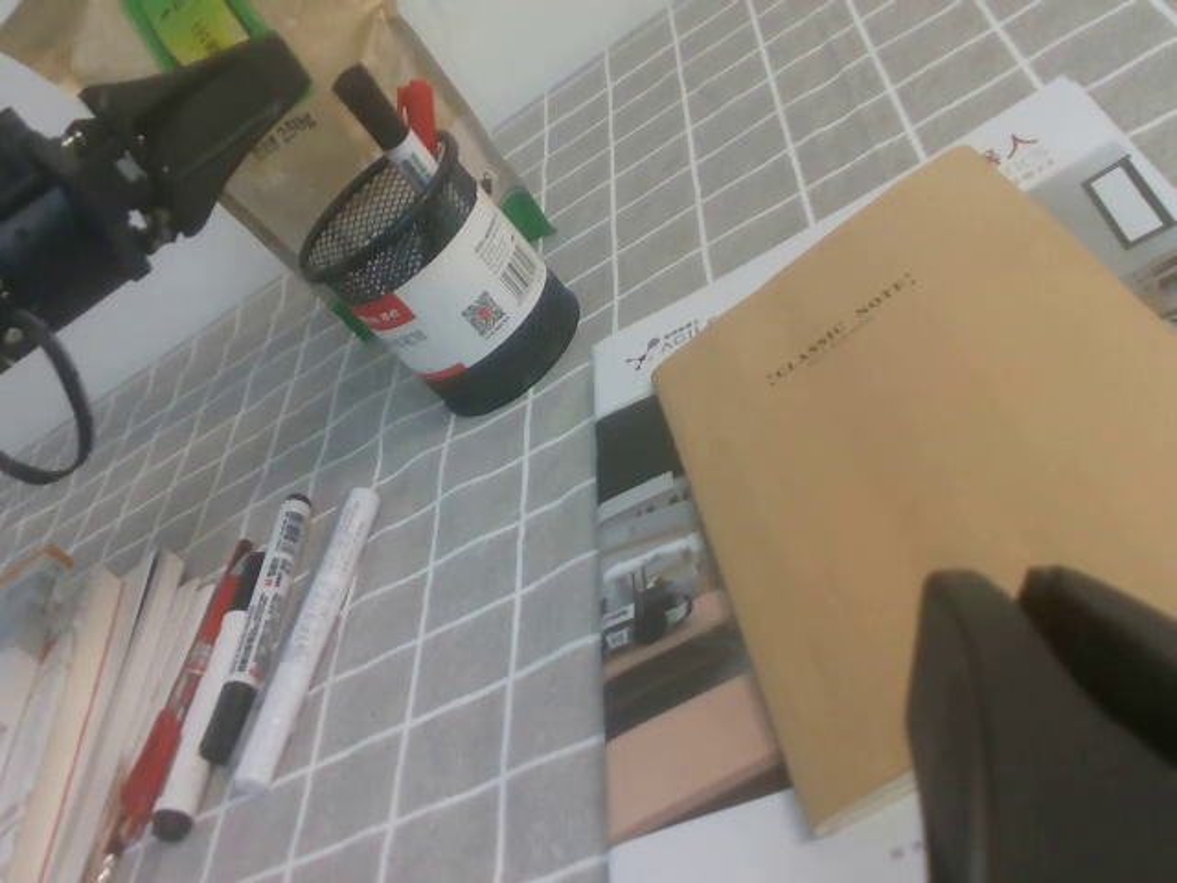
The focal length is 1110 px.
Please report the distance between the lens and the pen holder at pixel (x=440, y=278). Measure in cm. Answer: Approx. 47.1 cm.
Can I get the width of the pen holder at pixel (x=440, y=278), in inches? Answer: Approx. 3.0 in.
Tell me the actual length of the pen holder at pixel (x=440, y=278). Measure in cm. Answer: Approx. 12.0 cm.
